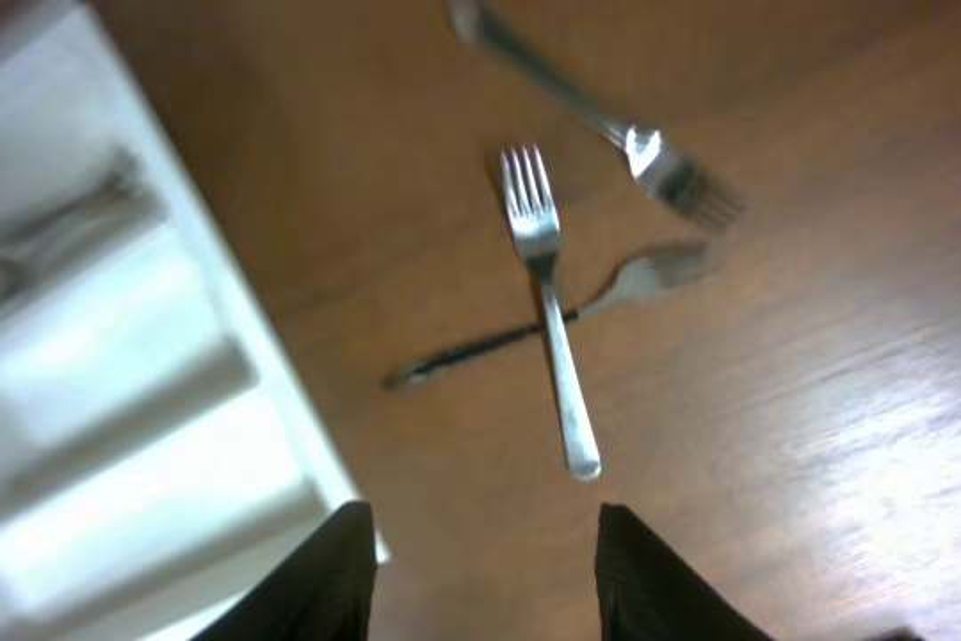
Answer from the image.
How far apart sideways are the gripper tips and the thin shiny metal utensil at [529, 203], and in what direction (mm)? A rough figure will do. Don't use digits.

right by twenty-six millimetres

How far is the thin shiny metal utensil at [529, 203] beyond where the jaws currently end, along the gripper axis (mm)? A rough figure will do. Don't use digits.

two hundred forty-eight millimetres

